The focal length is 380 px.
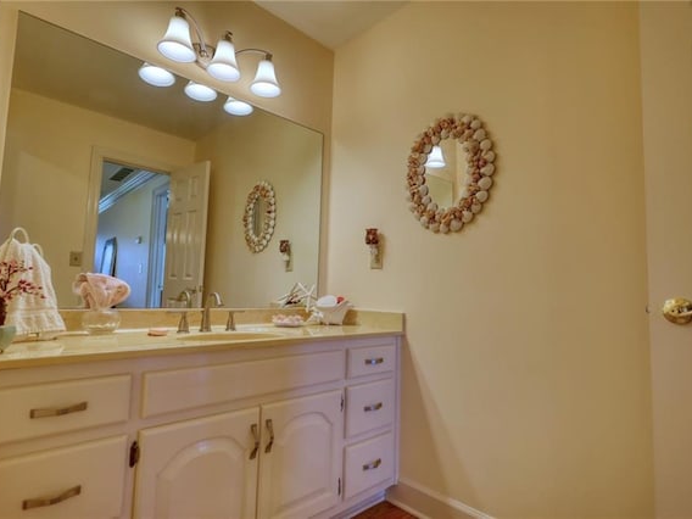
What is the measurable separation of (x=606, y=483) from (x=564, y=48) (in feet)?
5.07

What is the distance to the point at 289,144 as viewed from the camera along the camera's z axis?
2222 mm

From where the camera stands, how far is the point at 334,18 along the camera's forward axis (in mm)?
2175

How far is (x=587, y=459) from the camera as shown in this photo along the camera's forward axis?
4.39ft

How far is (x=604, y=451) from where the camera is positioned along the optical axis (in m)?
1.31

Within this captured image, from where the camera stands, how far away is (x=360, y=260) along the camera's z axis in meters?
2.14

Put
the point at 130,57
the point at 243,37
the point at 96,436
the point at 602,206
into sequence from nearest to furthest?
the point at 96,436
the point at 602,206
the point at 130,57
the point at 243,37

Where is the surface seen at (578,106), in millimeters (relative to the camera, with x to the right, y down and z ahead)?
(844, -557, 1433)

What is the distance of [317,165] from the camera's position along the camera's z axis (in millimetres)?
2352

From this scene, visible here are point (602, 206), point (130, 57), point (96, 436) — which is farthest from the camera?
point (130, 57)

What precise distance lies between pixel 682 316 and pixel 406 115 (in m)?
1.44

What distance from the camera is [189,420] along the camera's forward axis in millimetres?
1163

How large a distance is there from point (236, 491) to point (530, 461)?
3.50 ft

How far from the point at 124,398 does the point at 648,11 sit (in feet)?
6.15

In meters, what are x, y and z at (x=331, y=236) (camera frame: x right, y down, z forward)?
(-0.09, -0.14, 2.33)

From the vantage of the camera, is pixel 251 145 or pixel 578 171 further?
pixel 251 145

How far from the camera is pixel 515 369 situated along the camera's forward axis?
1523mm

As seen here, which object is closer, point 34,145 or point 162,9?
point 34,145

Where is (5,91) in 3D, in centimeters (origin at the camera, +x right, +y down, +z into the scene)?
(-119, -58, 130)

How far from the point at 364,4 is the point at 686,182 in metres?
1.74

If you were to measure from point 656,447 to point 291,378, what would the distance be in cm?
112

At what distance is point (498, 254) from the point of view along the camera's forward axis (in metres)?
1.60

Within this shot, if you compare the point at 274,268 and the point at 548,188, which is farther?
the point at 274,268
